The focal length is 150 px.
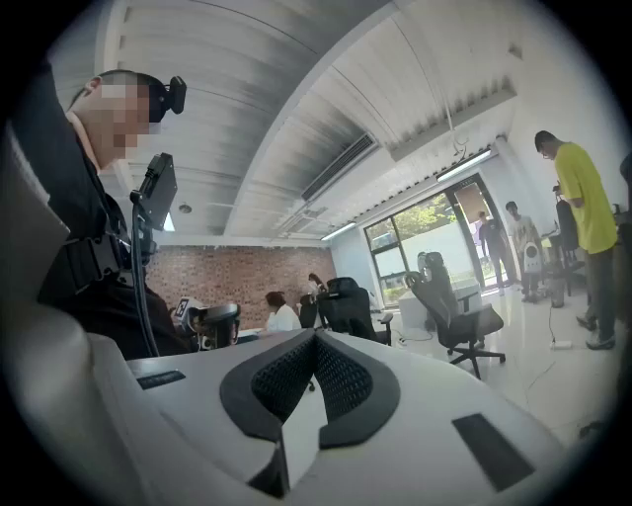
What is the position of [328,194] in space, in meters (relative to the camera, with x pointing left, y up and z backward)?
(-0.418, 1.333, -3.417)

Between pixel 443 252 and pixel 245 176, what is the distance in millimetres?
6417

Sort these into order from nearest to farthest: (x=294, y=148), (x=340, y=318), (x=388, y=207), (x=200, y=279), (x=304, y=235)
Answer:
(x=340, y=318) < (x=294, y=148) < (x=200, y=279) < (x=388, y=207) < (x=304, y=235)

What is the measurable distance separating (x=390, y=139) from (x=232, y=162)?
10.794ft

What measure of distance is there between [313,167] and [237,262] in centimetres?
380.2

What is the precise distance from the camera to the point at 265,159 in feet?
8.386

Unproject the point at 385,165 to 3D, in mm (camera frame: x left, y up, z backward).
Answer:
(-1556, 1755, -2659)

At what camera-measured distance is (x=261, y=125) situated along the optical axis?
188.5cm

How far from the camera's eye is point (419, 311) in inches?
124.41

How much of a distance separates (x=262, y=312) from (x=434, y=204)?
735.3cm

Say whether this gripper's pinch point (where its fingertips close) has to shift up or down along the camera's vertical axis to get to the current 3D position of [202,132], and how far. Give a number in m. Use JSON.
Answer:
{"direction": "up", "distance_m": 1.912}

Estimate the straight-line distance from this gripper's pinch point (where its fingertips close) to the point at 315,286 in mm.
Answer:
5649

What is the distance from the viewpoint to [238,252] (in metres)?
4.868

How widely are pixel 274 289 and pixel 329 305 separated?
377.3 centimetres

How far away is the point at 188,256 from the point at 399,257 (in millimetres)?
7567

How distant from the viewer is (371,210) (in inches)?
227.18

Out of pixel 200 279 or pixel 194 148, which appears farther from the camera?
pixel 200 279

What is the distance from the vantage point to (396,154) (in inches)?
112.50

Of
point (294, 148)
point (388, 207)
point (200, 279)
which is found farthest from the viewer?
point (388, 207)

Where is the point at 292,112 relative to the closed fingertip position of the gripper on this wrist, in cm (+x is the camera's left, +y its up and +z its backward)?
(26.5, 213.8, -165.7)

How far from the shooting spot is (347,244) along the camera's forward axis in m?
7.046

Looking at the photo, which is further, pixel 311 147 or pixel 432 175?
pixel 432 175

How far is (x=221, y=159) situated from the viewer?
2302mm

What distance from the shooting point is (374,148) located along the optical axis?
2.297m

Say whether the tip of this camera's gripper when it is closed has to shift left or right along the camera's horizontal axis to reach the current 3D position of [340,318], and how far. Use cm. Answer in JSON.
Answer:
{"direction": "right", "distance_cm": 38.7}

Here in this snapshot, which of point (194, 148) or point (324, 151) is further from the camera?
point (324, 151)

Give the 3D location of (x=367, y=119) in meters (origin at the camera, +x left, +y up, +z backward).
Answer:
(-1.003, 2.302, -2.018)
